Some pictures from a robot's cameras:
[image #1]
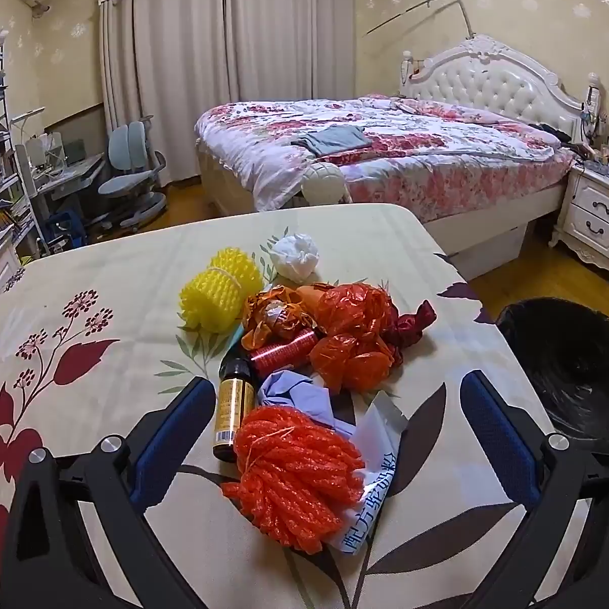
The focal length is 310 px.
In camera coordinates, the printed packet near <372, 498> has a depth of 13 centimeters.
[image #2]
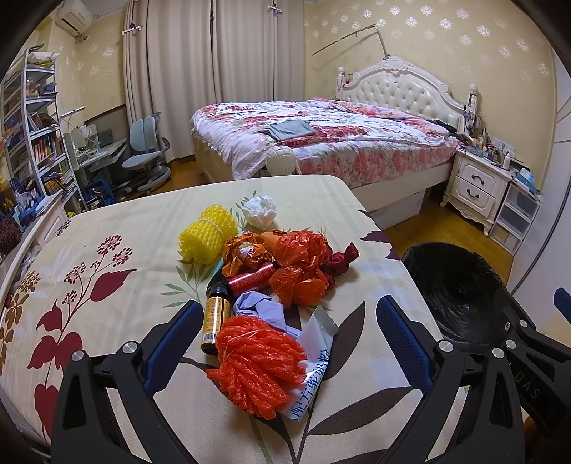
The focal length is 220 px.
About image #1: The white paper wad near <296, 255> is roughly 5 centimeters across.
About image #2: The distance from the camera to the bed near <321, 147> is 73 centimeters.
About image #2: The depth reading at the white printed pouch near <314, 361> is 15 centimeters.
